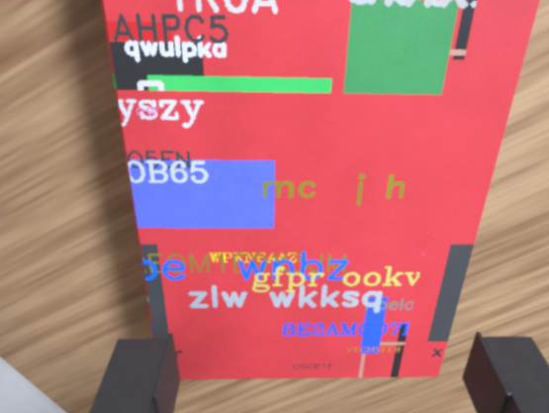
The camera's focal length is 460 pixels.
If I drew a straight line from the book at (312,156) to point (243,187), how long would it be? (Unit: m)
0.027
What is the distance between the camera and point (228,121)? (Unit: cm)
15.4
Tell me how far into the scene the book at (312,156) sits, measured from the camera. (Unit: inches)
6.3
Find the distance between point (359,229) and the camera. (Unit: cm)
17.6
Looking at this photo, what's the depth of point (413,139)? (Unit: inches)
6.2
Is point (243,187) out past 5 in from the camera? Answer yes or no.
yes
